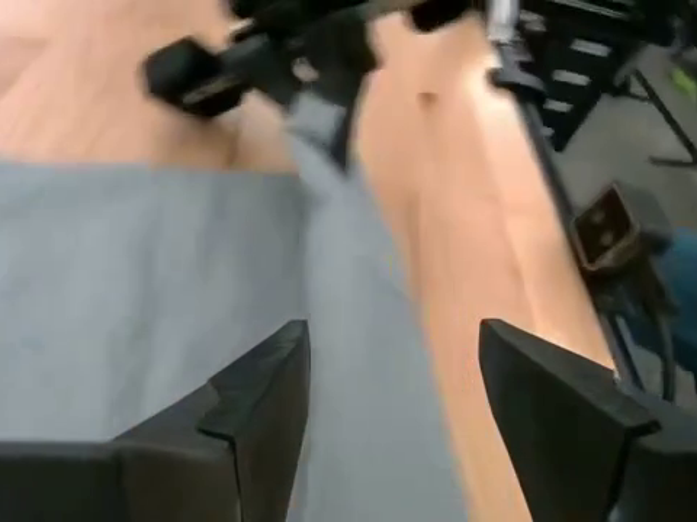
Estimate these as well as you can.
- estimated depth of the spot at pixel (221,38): 40 centimetres
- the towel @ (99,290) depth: 23 centimetres
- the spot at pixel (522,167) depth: 38 centimetres
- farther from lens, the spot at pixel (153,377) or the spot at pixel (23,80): The spot at pixel (23,80)
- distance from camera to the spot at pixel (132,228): 26 centimetres
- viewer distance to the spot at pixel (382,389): 23 centimetres
